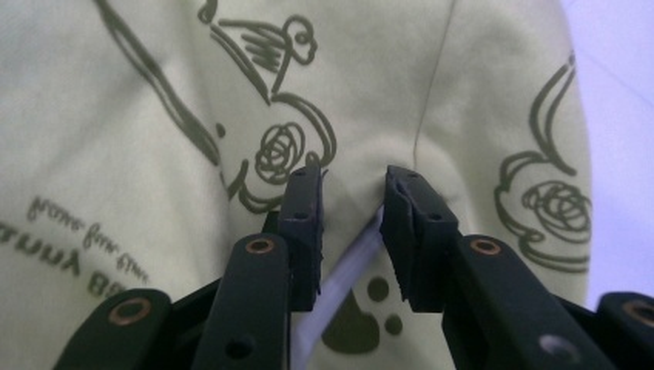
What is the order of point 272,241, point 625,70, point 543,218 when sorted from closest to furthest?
1. point 272,241
2. point 543,218
3. point 625,70

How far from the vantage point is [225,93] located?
0.102m

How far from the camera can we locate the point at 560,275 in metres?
0.094

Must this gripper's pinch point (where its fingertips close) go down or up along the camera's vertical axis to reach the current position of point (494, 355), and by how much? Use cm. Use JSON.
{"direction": "down", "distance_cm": 1.9}

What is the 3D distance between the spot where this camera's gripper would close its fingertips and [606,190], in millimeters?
99

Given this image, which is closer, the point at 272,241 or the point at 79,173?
the point at 272,241

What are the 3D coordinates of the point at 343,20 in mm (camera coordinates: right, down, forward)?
(5, -50, 101)

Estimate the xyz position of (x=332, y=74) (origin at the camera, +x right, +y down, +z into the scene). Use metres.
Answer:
(0.002, -0.034, 0.103)

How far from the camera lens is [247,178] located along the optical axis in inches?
3.98

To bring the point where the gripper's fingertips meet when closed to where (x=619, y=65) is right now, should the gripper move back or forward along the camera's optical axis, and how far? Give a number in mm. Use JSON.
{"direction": "forward", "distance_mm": 25}

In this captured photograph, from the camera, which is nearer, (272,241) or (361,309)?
(272,241)

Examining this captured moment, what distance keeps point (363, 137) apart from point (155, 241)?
0.221 ft

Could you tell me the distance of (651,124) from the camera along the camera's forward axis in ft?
0.437

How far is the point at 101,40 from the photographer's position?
3.86 inches

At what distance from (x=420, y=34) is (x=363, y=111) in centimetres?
2.9

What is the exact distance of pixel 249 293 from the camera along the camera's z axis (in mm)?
57

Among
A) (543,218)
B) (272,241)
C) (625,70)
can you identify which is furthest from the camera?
(625,70)

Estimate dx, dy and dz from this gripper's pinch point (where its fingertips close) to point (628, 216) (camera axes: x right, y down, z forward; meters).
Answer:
(0.105, 0.005, 0.013)

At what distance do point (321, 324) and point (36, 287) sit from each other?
0.078 metres

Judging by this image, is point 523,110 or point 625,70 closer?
point 523,110

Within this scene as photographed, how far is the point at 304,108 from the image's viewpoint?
102mm

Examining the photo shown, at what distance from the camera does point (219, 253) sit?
97 millimetres

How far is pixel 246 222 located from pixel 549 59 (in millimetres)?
103

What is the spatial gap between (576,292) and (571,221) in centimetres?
2.1

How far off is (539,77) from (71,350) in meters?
0.125

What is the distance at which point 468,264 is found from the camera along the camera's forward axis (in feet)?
0.208

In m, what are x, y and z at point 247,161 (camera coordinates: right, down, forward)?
(-0.024, -0.007, 0.101)
